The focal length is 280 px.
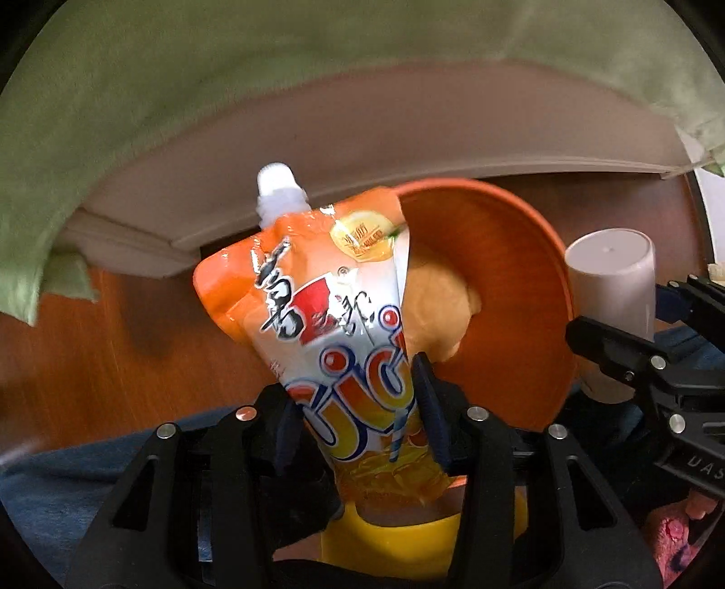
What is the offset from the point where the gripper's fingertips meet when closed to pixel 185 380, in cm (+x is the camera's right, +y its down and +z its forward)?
(-32.1, 12.1, 27.8)

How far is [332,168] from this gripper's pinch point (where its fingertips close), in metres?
0.138

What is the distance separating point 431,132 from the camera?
0.510ft

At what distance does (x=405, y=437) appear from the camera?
0.298 ft

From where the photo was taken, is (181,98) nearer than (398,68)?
Yes

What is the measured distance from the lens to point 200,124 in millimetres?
82

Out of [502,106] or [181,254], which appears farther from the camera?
[181,254]

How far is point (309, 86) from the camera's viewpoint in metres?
0.085

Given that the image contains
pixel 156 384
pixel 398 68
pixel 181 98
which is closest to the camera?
pixel 181 98

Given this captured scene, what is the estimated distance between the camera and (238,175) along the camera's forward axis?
0.476ft

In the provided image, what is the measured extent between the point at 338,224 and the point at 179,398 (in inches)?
20.02

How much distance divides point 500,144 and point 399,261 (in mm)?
183

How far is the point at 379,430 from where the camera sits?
0.287 ft

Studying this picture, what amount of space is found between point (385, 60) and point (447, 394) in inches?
4.89

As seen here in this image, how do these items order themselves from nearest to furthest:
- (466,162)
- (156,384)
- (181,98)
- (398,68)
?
(181,98)
(398,68)
(466,162)
(156,384)

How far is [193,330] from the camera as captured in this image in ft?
1.348

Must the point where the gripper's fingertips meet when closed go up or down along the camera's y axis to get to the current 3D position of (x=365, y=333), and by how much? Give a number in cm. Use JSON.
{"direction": "up", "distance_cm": 2.3}

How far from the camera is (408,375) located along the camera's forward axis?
0.091 metres

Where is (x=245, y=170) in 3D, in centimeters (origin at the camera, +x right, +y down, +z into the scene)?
(-7.0, -7.3, 14.2)

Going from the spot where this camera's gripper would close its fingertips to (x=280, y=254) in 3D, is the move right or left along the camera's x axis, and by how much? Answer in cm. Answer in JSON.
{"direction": "left", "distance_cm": 2.6}

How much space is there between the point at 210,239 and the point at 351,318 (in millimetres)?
222

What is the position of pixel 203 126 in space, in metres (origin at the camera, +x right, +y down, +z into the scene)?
(-0.065, -0.068, 0.083)

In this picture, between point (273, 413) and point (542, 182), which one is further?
point (542, 182)

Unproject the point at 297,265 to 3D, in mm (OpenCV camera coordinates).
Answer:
(-20, -9, 83)

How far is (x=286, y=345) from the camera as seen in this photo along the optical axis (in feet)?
0.274

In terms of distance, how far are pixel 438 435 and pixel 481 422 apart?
1.3cm

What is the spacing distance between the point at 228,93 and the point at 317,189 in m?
0.153
